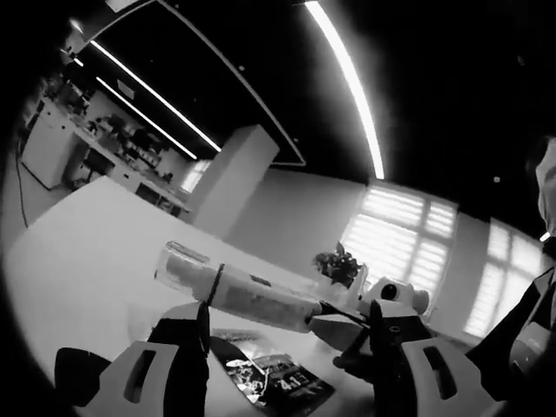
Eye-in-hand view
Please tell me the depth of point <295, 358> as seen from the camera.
I'd estimate 23 centimeters.
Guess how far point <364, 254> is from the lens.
Point <364, 254> sits about 259 centimeters away.
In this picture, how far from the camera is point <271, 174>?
Point <271, 174> sits about 432 centimeters away.
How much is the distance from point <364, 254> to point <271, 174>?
Roughly 281 centimeters.
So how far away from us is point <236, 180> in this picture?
Depth: 297 centimeters.
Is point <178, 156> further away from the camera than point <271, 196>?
yes
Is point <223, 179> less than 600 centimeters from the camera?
yes
